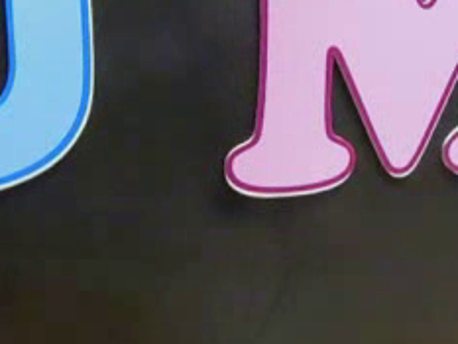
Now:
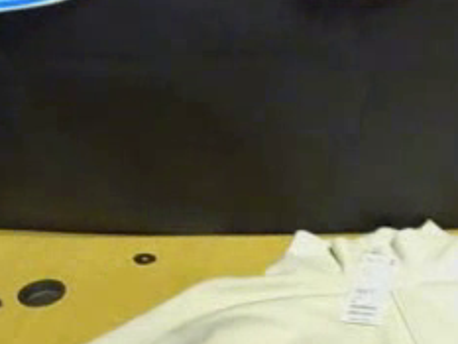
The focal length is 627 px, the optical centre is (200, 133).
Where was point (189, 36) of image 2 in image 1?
[109, 226]
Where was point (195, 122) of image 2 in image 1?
[108, 306]
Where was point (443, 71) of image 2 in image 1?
[346, 260]
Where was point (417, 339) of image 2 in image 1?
out of view
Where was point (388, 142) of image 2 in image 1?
[292, 323]
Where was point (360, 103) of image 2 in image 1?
[268, 289]
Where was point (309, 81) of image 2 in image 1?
[221, 270]
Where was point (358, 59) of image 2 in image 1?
[269, 251]
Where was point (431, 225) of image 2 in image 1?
out of view
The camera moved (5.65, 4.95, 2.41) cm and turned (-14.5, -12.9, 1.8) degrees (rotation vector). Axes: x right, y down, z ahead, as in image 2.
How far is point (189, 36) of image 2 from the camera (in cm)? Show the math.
Match in image 1: (109, 226)
Lens distortion: too large to triangulate
Depth by eye ~ 55.1 cm
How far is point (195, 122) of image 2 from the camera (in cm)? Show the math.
Match in image 1: (108, 306)
Lens distortion: too large to triangulate
Depth by eye ~ 60.7 cm
